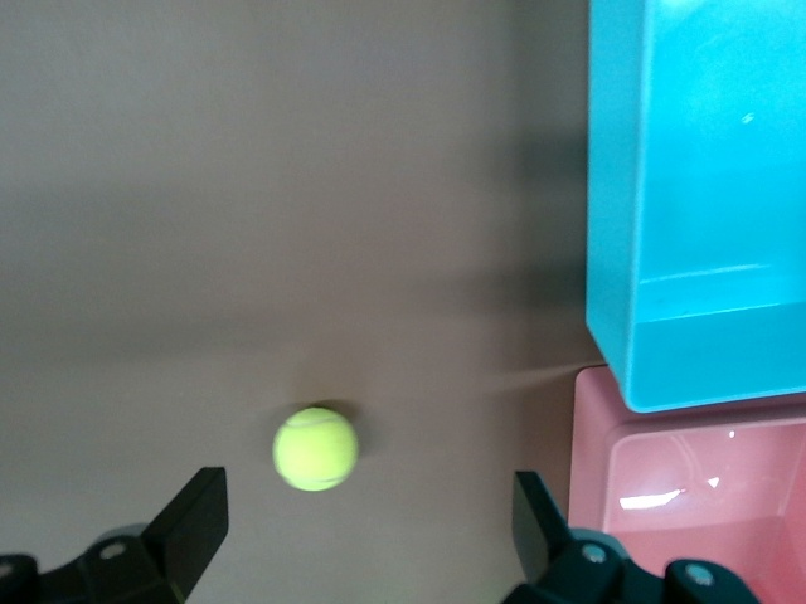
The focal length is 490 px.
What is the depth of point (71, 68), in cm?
31.9
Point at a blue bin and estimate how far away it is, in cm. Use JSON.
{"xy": [705, 190], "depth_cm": 36.3}
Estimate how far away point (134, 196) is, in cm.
35.5
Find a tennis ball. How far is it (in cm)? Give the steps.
Pixel: (315, 449)
Edge pixels: (284, 480), (347, 418)
Size in pixels = √((347 − 284)² + (480 − 418)²) = 88 px
True size ≈ 7.2 cm
Distance = focal length × true size / size in pixels = 490 × 7.2 / 88 = 40.1 cm
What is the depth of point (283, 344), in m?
0.408
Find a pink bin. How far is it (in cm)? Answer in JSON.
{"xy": [680, 503], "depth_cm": 49.5}
